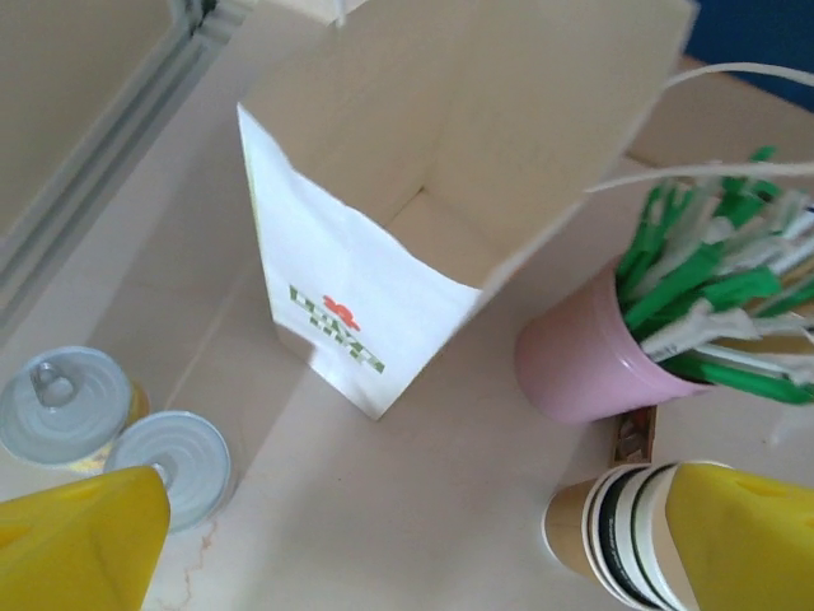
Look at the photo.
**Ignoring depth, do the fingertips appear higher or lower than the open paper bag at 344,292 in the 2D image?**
Lower

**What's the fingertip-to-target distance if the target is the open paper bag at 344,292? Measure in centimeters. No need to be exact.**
Around 15 cm

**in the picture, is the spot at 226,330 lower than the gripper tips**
No

